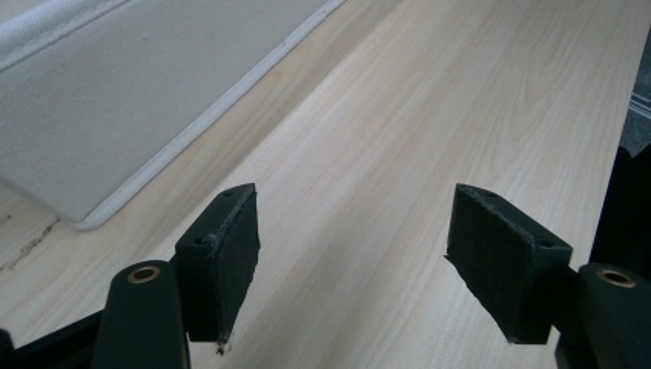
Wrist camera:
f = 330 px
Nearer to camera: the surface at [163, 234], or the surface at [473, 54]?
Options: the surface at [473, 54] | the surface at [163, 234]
the surface at [163, 234]
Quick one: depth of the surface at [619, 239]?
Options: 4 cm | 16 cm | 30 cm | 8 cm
30 cm
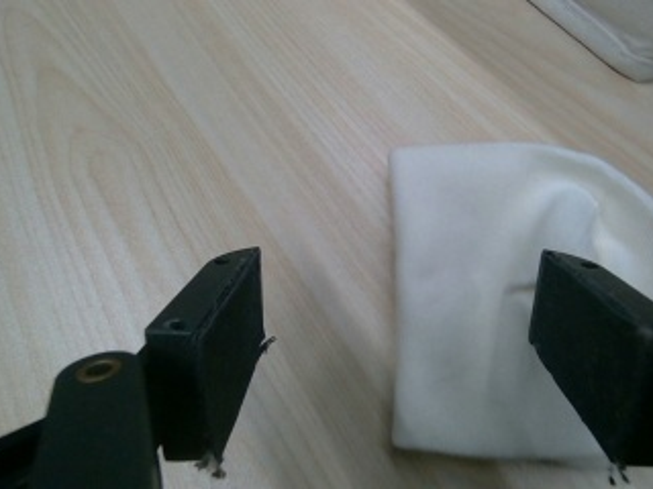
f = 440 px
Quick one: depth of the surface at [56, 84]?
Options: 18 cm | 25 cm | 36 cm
18 cm
